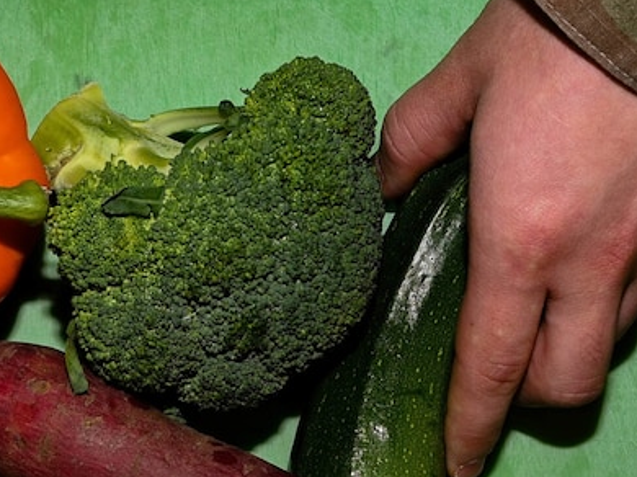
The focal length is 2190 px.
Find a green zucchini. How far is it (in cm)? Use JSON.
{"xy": [397, 420], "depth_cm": 68.7}
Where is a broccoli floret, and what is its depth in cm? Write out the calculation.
Pixel: (216, 236)
Opposite edges: (72, 329), (374, 128)
Size in the image = √((374 − 72)² + (329 − 128)²) = 363 px
Physical size ≈ 10.9 cm
Distance = focal length × physical size / size in the image = 2190 × 10.9 / 363 = 65.8 cm
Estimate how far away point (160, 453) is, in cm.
67.4
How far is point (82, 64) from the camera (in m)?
0.721
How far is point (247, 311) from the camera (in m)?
0.655
